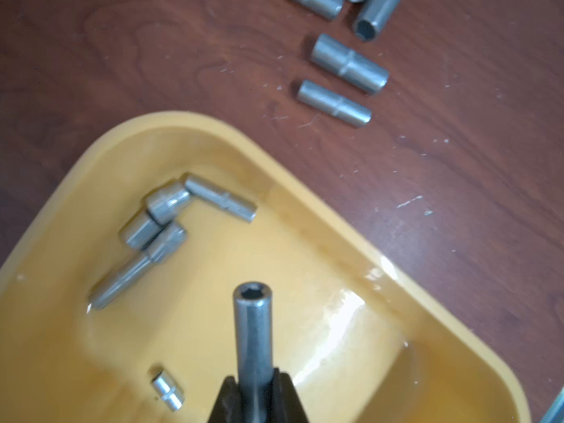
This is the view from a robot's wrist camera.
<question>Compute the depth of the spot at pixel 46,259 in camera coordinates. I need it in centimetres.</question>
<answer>11.3 centimeters</answer>
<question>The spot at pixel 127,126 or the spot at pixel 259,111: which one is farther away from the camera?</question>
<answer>the spot at pixel 259,111</answer>
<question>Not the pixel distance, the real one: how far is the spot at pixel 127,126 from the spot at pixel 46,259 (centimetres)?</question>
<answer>7.0 centimeters</answer>
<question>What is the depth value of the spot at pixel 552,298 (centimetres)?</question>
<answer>20.9 centimeters</answer>
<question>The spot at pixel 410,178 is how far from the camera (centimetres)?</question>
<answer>19.3 centimeters</answer>
